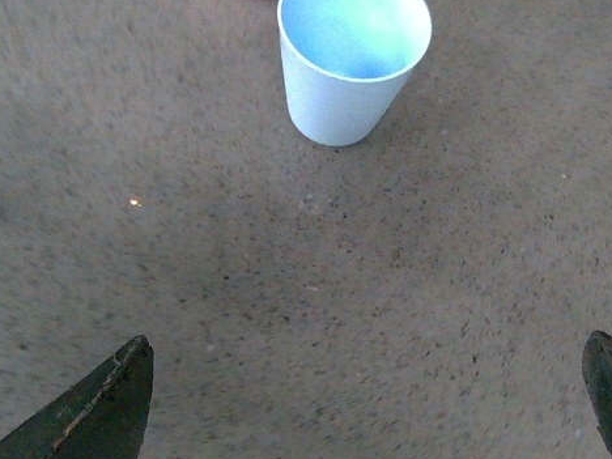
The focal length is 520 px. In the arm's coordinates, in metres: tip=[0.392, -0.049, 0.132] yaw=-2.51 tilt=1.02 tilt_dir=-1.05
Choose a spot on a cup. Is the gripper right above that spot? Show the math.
Cup: at (353, 18)
Spot straight below the gripper: (273, 443)
Offset right in the picture ≈ 0.026 m
Offset up in the picture ≈ 0.217 m
Picture right, in the arm's axes = (cos(yaw), sin(yaw)) = (cos(-2.51), sin(-2.51)) = (-0.807, -0.590)
Picture up, in the arm's axes = (-sin(yaw), cos(yaw)) = (0.590, -0.807)
Move = offset right × picture right + offset up × picture up = 0.026 × (-0.807, -0.590) + 0.217 × (0.590, -0.807) = (0.107, -0.190) m
Goal = tip + move = (0.392, -0.049) + (0.107, -0.190) = (0.499, -0.239) m
Length of the move = √(0.107² + (-0.190)²) = 0.218 m
Lined up (within 0.02 m)? 0.218 ≥ 0.02, so no
